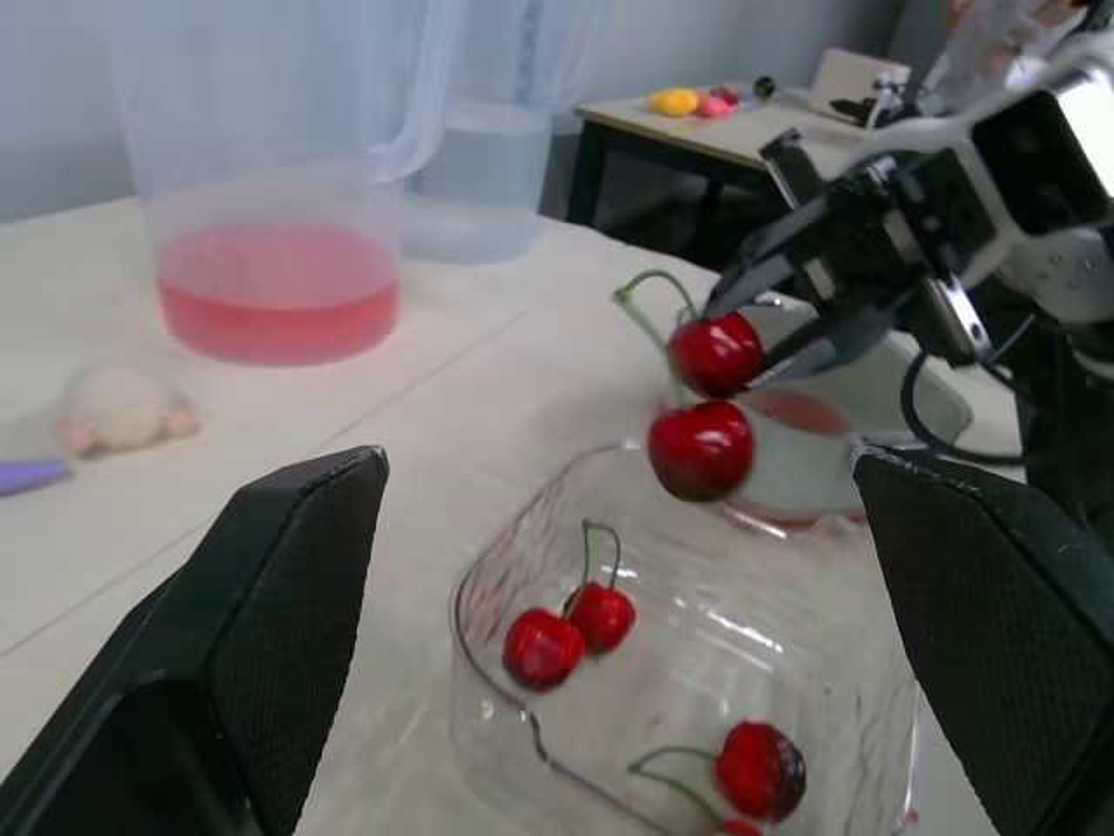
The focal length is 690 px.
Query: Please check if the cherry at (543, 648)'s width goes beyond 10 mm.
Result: Yes.
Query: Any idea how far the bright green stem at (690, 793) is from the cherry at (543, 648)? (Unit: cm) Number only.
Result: 7.6
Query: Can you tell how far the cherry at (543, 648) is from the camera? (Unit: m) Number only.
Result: 0.272
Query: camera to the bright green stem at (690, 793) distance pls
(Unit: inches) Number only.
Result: 10.0
